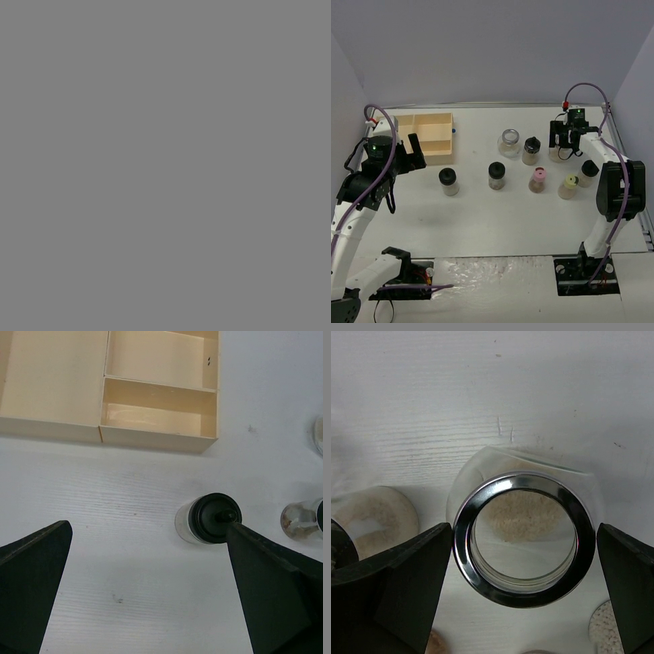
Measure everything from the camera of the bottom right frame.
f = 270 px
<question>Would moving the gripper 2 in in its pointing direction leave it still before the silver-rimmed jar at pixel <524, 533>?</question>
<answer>no</answer>
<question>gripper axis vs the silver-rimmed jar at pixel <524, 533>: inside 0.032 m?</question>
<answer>no</answer>
